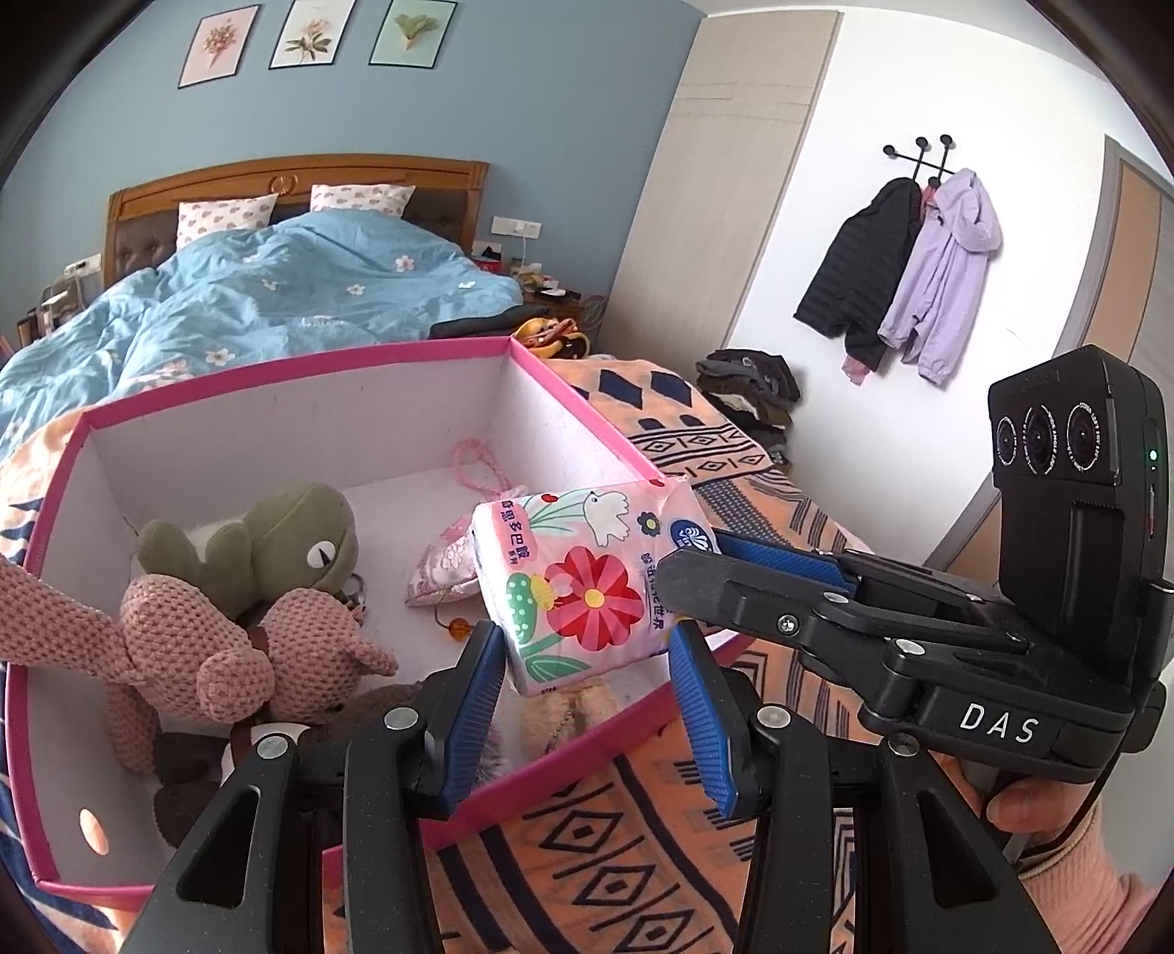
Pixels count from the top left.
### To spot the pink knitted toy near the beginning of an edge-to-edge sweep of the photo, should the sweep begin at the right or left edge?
left

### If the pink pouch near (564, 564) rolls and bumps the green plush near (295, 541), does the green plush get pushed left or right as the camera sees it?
left

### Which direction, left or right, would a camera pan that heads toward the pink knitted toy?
left

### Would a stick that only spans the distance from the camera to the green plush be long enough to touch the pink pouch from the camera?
yes

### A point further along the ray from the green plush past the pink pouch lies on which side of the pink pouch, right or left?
right

